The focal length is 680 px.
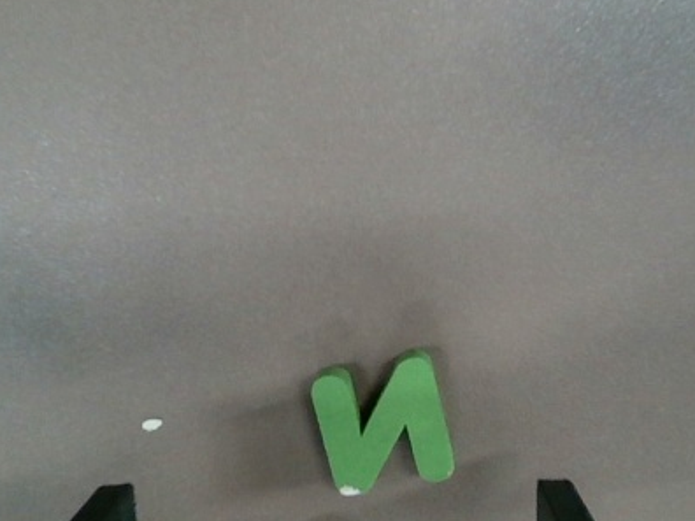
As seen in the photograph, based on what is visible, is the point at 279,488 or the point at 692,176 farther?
the point at 279,488

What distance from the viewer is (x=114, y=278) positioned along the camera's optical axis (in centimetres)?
17.1

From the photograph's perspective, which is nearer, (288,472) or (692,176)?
(692,176)

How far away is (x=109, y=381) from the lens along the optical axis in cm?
17.6

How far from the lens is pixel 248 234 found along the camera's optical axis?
0.548 ft

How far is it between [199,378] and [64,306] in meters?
0.038

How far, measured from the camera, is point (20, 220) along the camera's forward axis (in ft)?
0.560

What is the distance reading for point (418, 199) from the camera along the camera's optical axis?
162 mm

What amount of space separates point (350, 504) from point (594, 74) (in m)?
0.123

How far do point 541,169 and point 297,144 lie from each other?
58 mm

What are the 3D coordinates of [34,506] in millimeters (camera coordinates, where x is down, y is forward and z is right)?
(65, 183, -82)

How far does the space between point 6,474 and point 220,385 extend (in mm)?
63

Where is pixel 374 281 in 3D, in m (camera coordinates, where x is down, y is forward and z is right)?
(0.005, 0.166, 0.007)

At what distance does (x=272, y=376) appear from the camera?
0.173m

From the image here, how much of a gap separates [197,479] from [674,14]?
163mm

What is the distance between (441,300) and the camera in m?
0.166

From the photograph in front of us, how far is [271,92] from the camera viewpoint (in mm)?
161

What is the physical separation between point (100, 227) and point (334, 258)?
5.8 cm

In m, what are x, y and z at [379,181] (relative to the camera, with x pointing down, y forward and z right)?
(-0.019, 0.162, 0.008)

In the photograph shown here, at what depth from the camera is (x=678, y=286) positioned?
16.0 cm
